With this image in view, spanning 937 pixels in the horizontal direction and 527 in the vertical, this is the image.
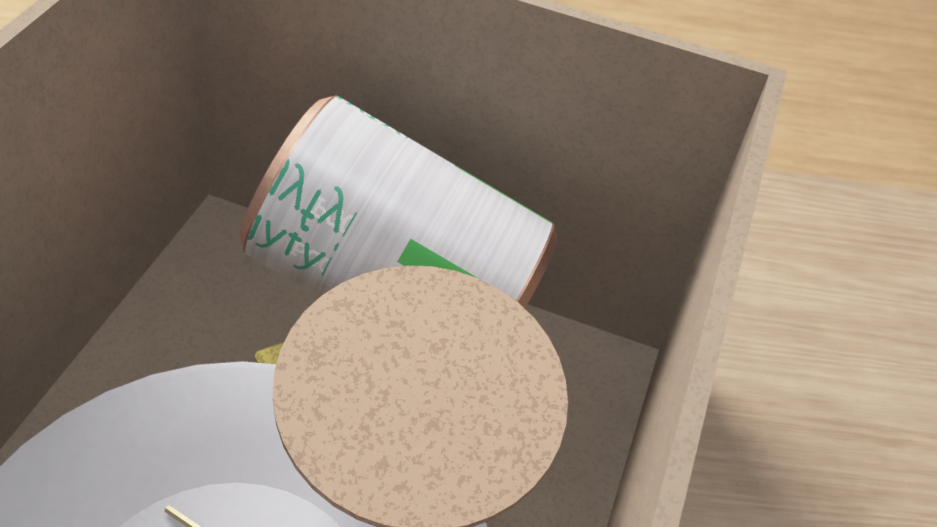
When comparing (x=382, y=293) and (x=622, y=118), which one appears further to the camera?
(x=622, y=118)

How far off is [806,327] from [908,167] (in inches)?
53.97

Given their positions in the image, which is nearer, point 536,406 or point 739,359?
point 536,406

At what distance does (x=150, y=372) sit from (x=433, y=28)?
0.20m

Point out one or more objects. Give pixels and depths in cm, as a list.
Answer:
- can (385,210): 38.7 cm

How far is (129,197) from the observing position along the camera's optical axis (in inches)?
18.41

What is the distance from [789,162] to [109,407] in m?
1.53

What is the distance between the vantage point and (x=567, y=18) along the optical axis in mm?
404

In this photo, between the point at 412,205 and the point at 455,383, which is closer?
the point at 455,383

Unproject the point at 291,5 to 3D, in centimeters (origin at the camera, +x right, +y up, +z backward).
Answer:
(-7.6, 11.1, -44.5)

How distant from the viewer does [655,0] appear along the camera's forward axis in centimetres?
203.7

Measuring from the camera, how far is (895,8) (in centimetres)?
212.2

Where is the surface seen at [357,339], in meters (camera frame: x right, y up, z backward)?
(-0.039, -0.027, -0.363)

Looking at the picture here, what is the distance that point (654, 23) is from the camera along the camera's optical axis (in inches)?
77.98

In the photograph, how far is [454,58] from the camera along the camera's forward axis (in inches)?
17.12

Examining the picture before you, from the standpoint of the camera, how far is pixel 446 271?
38.4 cm

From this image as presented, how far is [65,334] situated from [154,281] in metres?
0.06

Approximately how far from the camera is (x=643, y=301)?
0.49m
